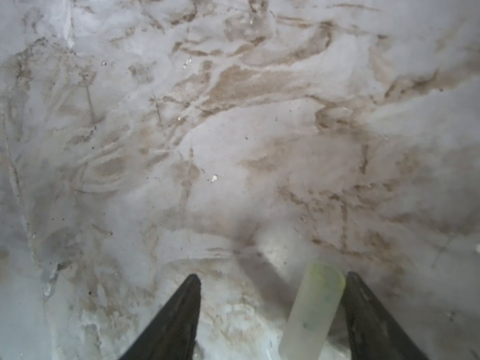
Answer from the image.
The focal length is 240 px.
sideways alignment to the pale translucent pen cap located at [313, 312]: 1.6 centimetres right
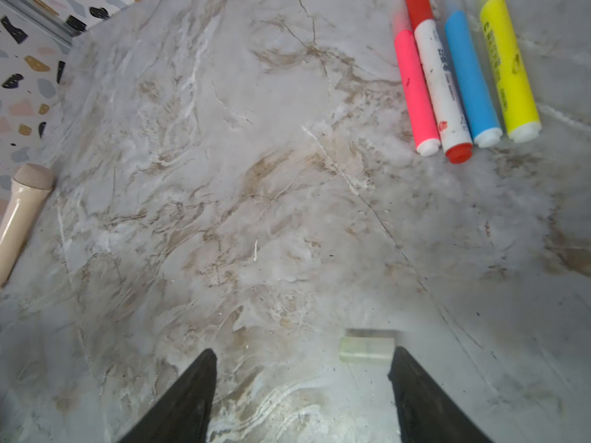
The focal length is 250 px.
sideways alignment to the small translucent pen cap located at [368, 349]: 4.1 centimetres right
